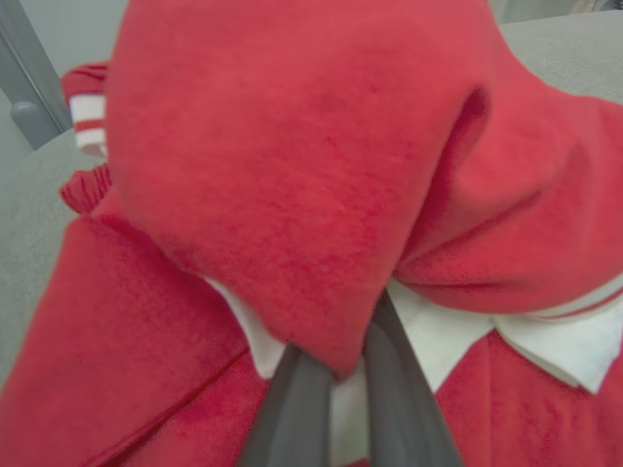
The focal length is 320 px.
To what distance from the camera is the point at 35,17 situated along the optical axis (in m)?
0.431

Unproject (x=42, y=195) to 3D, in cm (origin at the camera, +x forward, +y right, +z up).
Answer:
(20.2, -16.5, 2.3)

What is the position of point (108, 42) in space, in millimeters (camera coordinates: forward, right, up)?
(490, -308, 290)

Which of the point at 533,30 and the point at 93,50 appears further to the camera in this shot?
the point at 93,50

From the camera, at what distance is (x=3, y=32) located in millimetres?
424

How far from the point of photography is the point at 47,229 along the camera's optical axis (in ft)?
0.593

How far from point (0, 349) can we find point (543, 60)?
17.67 inches

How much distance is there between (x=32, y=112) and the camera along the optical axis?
19.29 inches

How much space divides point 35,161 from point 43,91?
36.0 cm

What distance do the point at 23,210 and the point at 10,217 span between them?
1.3 cm

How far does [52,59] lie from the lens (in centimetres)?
47.0

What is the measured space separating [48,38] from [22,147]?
6.93 inches

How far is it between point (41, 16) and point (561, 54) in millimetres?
645

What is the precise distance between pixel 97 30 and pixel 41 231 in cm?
45.1

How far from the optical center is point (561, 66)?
0.892 feet

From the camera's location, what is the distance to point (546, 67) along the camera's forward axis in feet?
0.890

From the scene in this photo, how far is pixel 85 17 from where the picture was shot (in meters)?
0.458

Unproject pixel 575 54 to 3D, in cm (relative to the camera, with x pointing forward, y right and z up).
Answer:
(28.9, 26.5, 18.1)

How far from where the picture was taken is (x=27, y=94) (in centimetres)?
48.1
